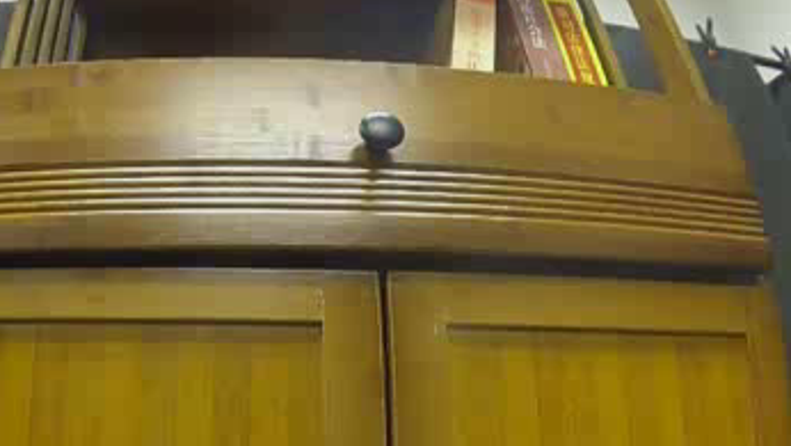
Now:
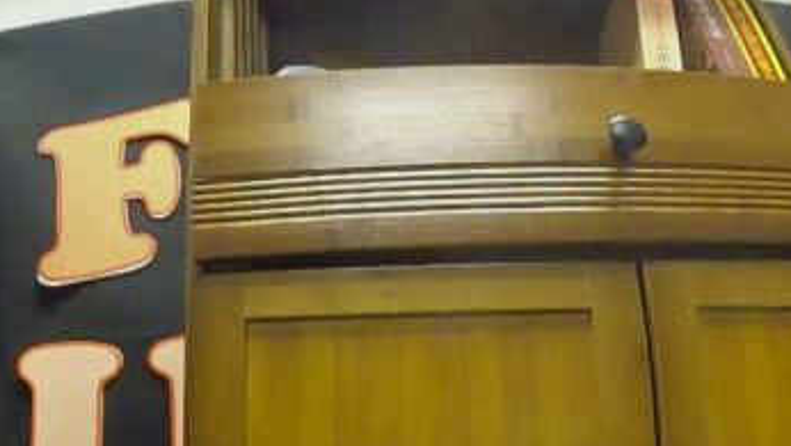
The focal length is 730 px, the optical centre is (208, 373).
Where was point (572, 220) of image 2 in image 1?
[316, 224]
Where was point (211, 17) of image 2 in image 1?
out of view
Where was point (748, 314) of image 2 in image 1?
[509, 334]
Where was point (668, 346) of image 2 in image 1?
[409, 365]
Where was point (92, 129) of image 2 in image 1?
out of view
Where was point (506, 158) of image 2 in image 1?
[250, 156]
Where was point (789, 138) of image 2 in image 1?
[582, 144]
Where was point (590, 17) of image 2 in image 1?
[418, 28]
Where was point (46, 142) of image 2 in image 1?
out of view
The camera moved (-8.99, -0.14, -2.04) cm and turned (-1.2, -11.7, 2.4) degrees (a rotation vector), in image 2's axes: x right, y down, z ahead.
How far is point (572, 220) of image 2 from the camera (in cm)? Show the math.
Match in image 1: (316, 224)
Lens distortion: too large to triangulate
Estimated depth: about 40.3 cm
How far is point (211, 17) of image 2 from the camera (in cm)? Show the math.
Match in image 1: out of view, so can't triangulate
Estimated depth: about 55.1 cm
